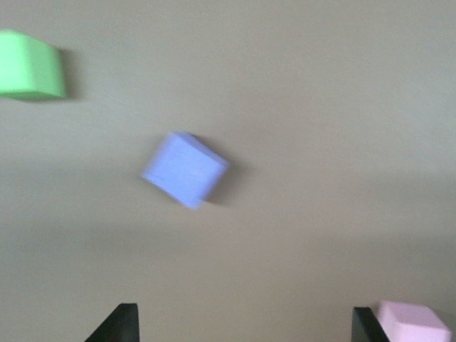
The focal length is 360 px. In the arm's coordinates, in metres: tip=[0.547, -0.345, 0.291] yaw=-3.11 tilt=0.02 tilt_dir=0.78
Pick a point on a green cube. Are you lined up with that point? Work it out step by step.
Green cube: at (12, 66)
Where the gripper would land: (263, 214)
Error right in the picture ≈ -0.258 m
Error up in the picture ≈ 0.173 m
Picture right, in the arm's axes = (cos(yaw), sin(yaw)) = (cos(-3.11), sin(-3.11)) = (-1.000, -0.032)
Picture up, in the arm's axes = (-sin(yaw), cos(yaw)) = (0.032, -1.000)
Move = error right × picture right + error up × picture up = -0.258 × (-1.000, -0.032) + 0.173 × (0.032, -1.000) = (0.264, -0.165) m
Target = tip + move = (0.547, -0.345) + (0.264, -0.165) = (0.811, -0.510) m
Length of the move = √(0.264² + (-0.165)²) = 0.311 m
Lined up (within 0.02 m)? 0.311 ≥ 0.02, so no
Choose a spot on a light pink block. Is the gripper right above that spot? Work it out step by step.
Light pink block: at (417, 327)
Where the gripper would land: (263, 214)
Error right in the picture ≈ 0.170 m
Error up in the picture ≈ -0.120 m
Picture right, in the arm's axes = (cos(yaw), sin(yaw)) = (cos(-3.11), sin(-3.11)) = (-1.000, -0.032)
Picture up, in the arm's axes = (-sin(yaw), cos(yaw)) = (0.032, -1.000)
Move = error right × picture right + error up × picture up = 0.170 × (-1.000, -0.032) + (-0.120) × (0.032, -1.000) = (-0.174, 0.115) m
Target = tip + move = (0.547, -0.345) + (-0.174, 0.115) = (0.373, -0.230) m
Length of the move = √((-0.174)² + 0.115²) = 0.209 m
Lined up (within 0.02 m)? 0.209 ≥ 0.02, so no
